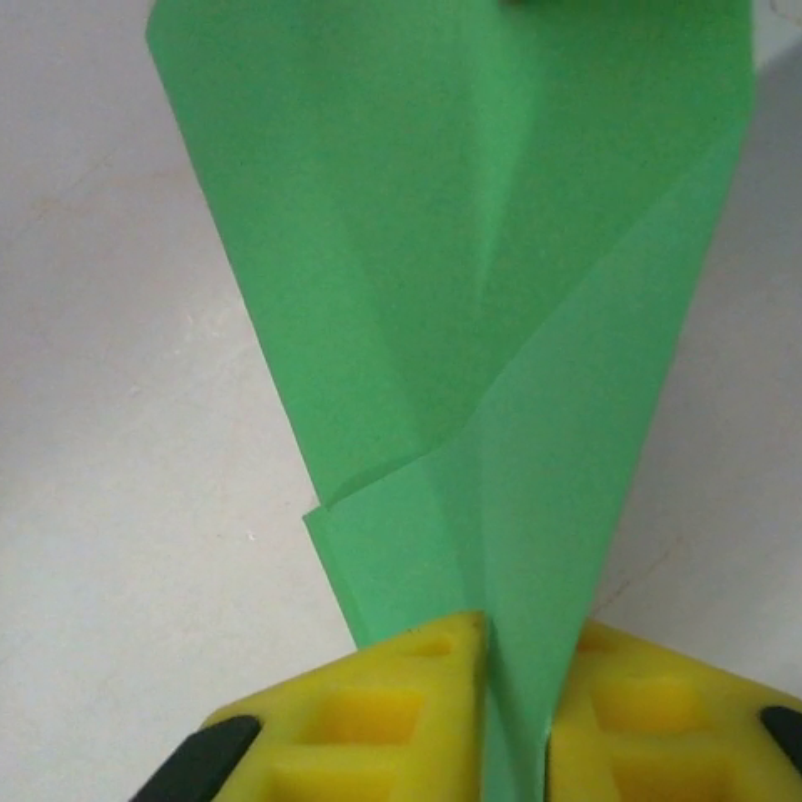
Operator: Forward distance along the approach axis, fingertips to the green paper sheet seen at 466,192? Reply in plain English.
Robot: I'd say 2.1 in.
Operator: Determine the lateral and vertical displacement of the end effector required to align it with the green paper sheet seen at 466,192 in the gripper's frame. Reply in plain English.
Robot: Move the gripper 0.3 in left and 2.1 in up.
